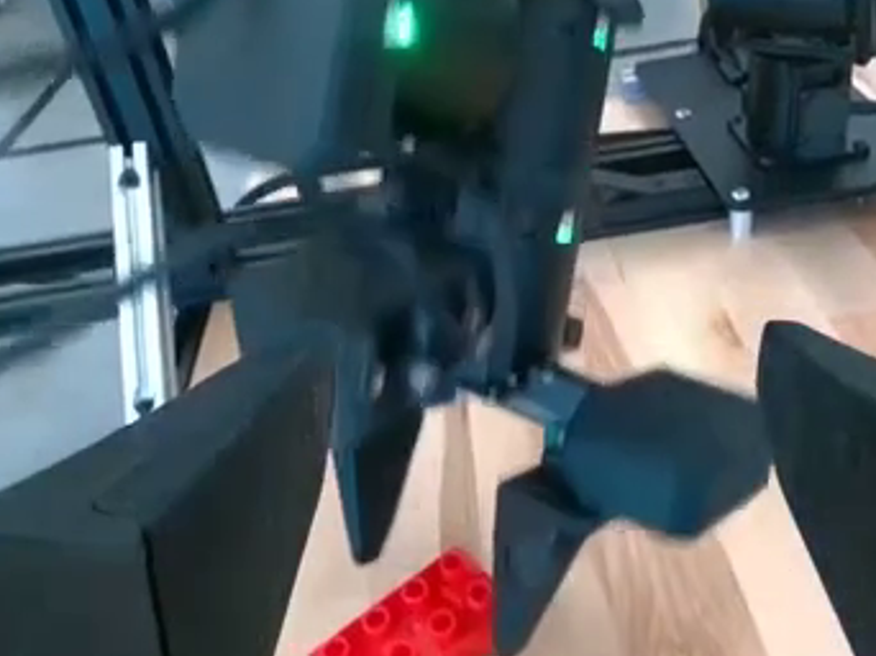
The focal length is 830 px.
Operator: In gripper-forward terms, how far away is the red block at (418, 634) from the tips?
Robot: The red block at (418, 634) lies ahead of the gripper tips, along the gripper axis, by 112 millimeters.
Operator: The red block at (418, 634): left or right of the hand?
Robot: Relative to the gripper, the red block at (418, 634) is on the left.
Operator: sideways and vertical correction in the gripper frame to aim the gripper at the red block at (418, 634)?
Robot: In gripper coordinates, pointing the fingers straight at the red block at (418, 634) calls for a shift of 28 millimeters to the left and 170 millimeters down.
